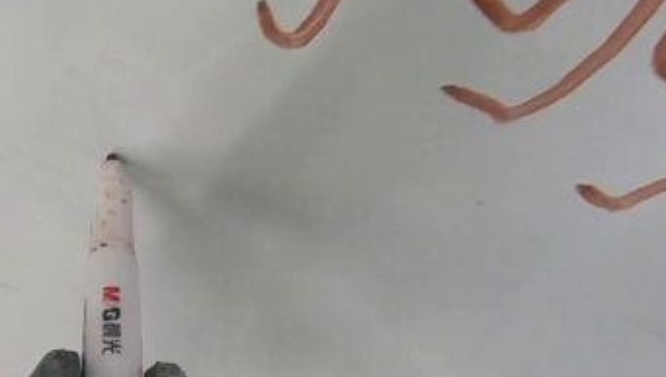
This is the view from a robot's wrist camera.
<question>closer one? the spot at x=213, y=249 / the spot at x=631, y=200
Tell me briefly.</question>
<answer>Should be the spot at x=631, y=200.</answer>
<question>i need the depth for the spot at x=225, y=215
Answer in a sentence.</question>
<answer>The depth is 183 millimeters.</answer>
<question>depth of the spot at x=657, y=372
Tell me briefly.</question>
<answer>Somewhere near 181 millimeters.</answer>
